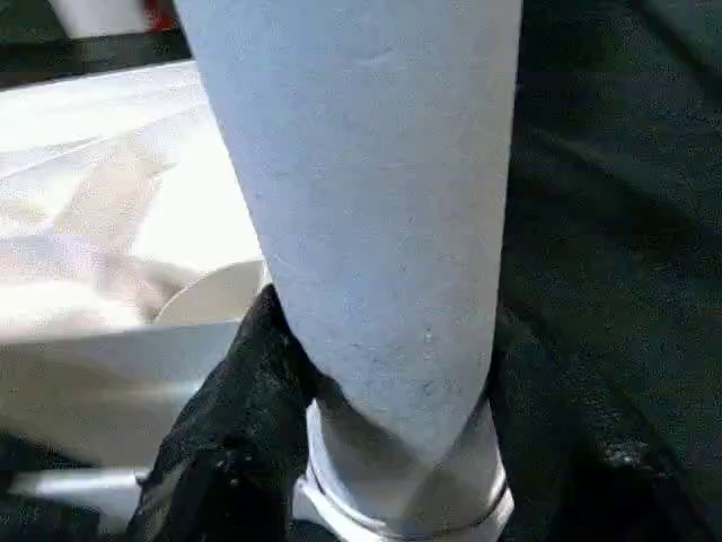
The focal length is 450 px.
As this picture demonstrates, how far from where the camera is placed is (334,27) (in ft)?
0.144

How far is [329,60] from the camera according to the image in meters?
0.045

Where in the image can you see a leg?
(362, 202)
